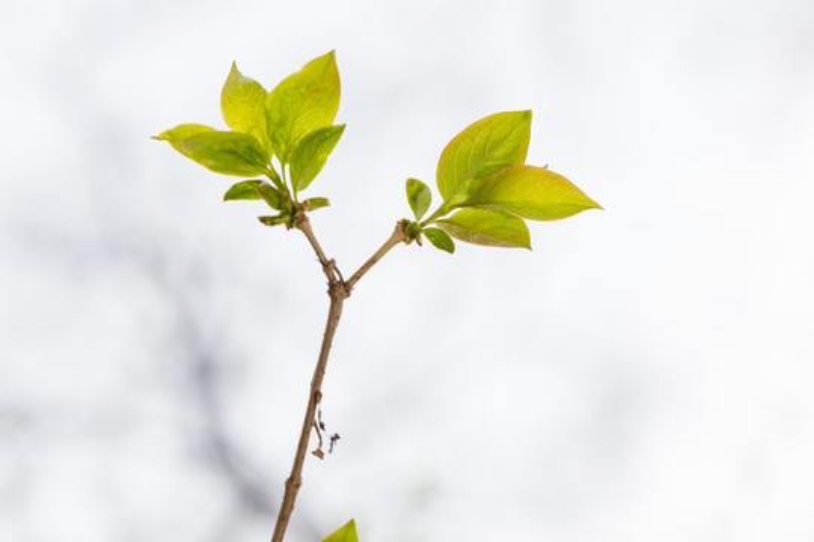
What's the spatial distance between the green leaf seen at x=531, y=194 and the twig seen at x=379, y=255?
about 4.3 cm

camera to the brown branch seen at x=318, y=250 distance pls
about 24.6 cm

Is it more than 10 cm from the camera to pixel x=258, y=106? (yes/no)
yes

What depth does the camera see the green leaf seen at x=531, y=194 at?
about 26.0 cm

For this image, determine the depth of the twig seen at x=379, y=255.
about 25.1 cm

